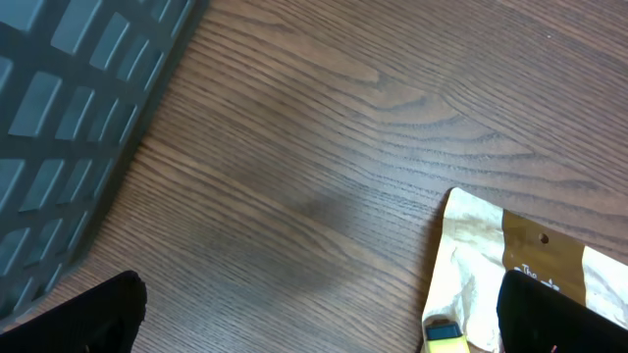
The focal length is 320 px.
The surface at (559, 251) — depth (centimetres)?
In camera coordinates, the surface at (559, 251) has a depth of 23.4 centimeters.
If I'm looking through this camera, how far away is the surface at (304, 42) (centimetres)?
Seen from the camera, the surface at (304, 42) lies at a depth of 23.9 centimeters.
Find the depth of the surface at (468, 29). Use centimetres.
Measured from the camera, the surface at (468, 29) is 24.0 centimeters away.
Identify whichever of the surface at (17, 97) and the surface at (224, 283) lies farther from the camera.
Of the surface at (17, 97) and the surface at (224, 283), the more remote from the camera is the surface at (224, 283).
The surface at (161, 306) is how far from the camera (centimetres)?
The estimated depth of the surface at (161, 306) from the camera is 24.0 centimeters.
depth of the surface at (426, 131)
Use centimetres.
The surface at (426, 131) lies at roughly 24.0 centimeters from the camera.
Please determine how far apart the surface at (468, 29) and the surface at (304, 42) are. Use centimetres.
Going straight from the surface at (468, 29) to the surface at (304, 42) covers 12.5 centimeters.
